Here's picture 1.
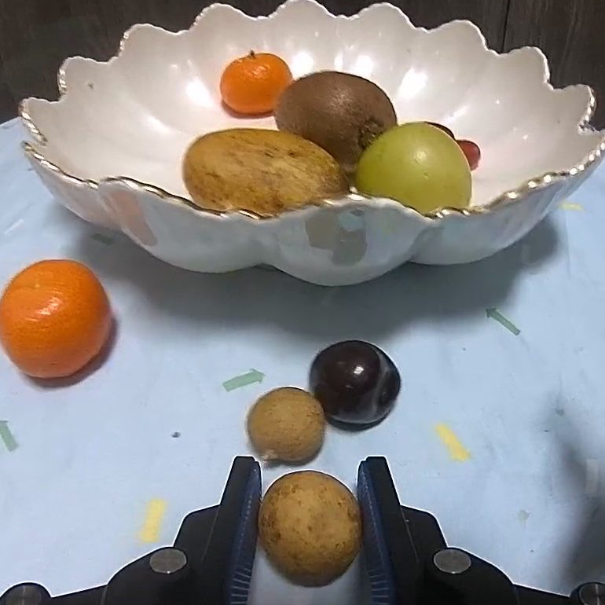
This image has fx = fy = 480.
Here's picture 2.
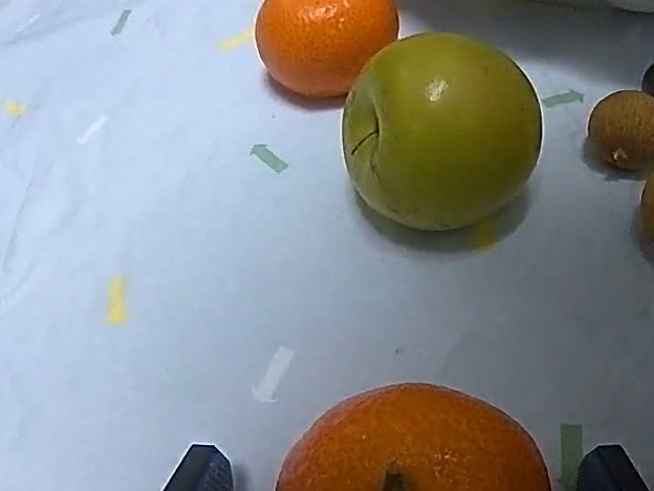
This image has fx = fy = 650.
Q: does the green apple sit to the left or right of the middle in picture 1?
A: right
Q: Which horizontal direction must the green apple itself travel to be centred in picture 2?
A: left
